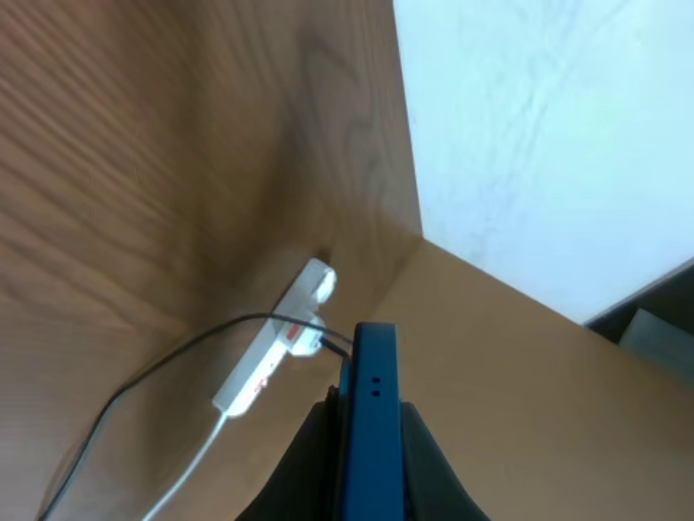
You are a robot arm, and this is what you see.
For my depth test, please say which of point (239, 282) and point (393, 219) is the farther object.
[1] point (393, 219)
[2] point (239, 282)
1
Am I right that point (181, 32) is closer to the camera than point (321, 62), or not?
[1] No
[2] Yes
2
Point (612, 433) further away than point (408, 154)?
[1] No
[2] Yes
2
